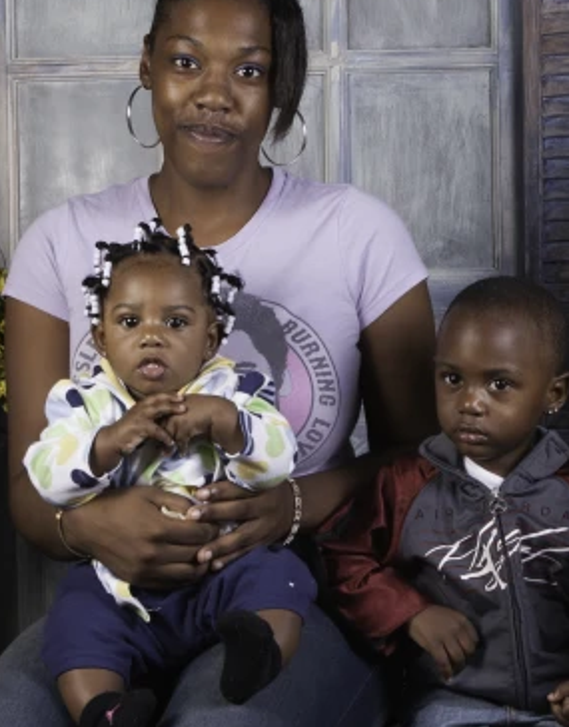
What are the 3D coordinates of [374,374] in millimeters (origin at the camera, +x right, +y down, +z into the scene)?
(140, 17, 2450)

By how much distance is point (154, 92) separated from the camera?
8.03ft

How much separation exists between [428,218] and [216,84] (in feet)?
2.75

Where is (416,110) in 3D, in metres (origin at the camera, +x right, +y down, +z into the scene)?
(0.26, -0.50, 3.11)

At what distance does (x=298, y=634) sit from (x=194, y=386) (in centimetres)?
36

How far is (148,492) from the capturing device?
2.09 metres

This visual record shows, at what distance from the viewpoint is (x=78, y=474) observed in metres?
2.06

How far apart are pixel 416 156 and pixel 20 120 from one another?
79 centimetres

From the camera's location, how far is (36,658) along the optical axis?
6.96 feet

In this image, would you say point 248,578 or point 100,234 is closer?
point 248,578

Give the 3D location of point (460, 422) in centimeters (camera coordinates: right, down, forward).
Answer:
(25, 8, 220)

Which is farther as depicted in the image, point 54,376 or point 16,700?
point 54,376

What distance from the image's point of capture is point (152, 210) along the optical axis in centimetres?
249

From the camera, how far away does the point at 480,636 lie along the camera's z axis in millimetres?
2182

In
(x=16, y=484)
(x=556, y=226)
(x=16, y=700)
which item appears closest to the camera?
(x=16, y=700)

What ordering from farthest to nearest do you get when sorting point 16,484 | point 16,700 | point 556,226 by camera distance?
1. point 556,226
2. point 16,484
3. point 16,700

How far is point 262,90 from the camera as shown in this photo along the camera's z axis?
7.91ft

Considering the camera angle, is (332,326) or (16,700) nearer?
(16,700)

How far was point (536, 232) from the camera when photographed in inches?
115

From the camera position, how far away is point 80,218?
8.10 ft

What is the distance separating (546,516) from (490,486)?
0.09m

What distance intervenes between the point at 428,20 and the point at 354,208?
80 centimetres

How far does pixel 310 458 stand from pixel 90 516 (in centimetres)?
43
